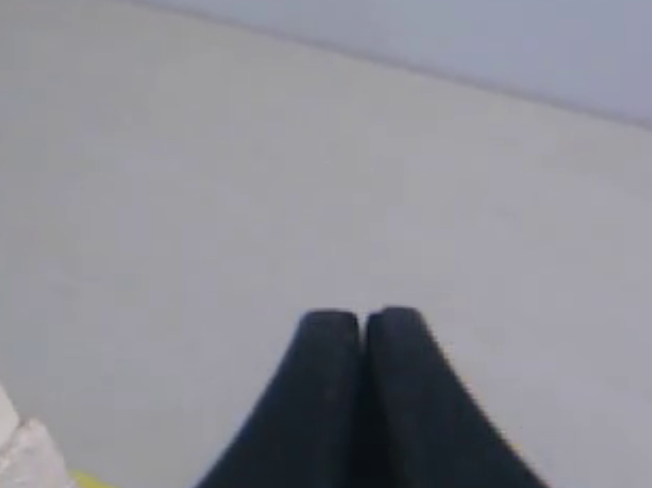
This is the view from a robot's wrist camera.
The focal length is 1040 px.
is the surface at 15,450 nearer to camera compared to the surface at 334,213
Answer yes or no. Yes.
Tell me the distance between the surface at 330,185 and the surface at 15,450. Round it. My estimate is 32 centimetres.
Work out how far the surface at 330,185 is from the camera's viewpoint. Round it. I'd say 58 centimetres.
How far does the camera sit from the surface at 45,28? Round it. Around 72 centimetres.
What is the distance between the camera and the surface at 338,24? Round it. It's roughly 63 centimetres from the lens.
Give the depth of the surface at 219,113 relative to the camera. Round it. Somewhere near 63 centimetres.
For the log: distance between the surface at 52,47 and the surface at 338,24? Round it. Somewhere around 20 centimetres.
